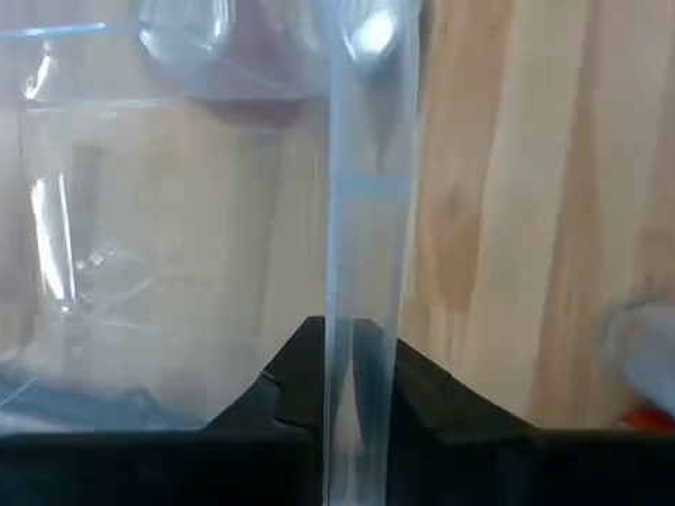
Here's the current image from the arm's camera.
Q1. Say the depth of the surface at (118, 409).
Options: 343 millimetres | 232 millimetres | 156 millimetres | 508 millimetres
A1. 343 millimetres

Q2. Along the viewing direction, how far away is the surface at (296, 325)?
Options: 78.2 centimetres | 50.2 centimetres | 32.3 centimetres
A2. 32.3 centimetres

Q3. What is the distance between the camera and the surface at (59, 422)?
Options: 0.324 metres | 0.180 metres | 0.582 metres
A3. 0.324 metres

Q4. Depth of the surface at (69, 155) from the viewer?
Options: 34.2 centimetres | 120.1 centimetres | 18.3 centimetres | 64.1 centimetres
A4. 34.2 centimetres

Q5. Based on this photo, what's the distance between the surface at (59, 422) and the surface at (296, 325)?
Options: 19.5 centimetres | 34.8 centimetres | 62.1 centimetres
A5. 19.5 centimetres

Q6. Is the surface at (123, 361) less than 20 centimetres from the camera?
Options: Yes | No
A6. No

